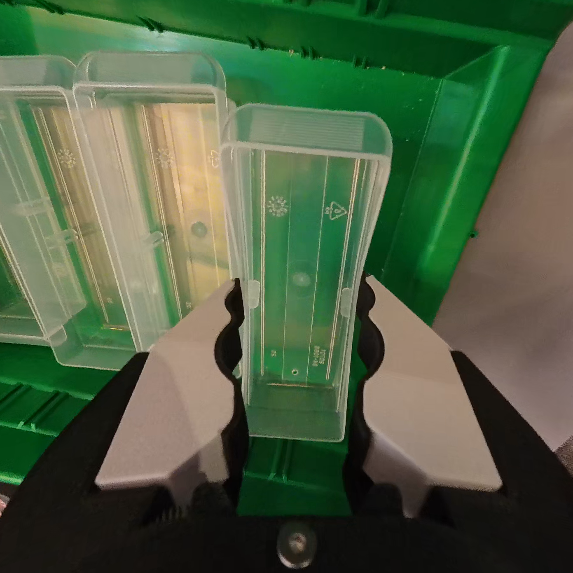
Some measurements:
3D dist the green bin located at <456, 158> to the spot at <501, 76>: 0.026 meters
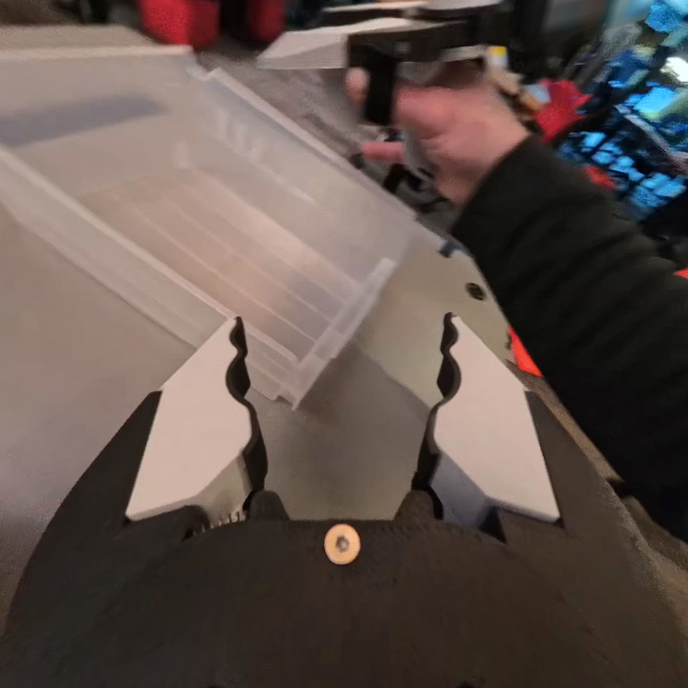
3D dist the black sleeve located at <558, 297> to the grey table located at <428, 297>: 0.196 meters
